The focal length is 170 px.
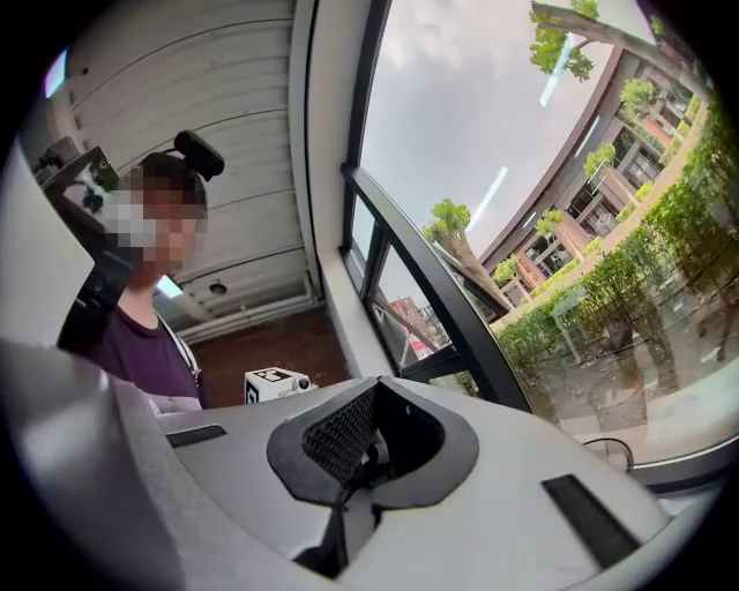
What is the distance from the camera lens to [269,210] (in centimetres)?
144.1

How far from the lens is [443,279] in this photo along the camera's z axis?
24.80 inches

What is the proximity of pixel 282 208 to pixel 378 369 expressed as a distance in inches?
67.09

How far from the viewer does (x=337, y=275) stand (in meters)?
1.705

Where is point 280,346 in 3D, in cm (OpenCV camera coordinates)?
(-135.6, 77.0, 227.6)

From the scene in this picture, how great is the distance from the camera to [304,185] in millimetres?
1228

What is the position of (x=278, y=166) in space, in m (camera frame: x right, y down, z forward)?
(-0.790, -1.046, 1.154)

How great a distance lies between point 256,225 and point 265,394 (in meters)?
1.860

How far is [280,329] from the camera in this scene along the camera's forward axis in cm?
240.8

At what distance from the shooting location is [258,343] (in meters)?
2.244

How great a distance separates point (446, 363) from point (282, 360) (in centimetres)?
226.0

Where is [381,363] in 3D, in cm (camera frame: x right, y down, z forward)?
(5.6, 55.1, 132.3)

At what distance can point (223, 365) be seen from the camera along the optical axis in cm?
197.9

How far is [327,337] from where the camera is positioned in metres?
2.449

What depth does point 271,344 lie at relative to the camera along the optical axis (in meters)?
2.276
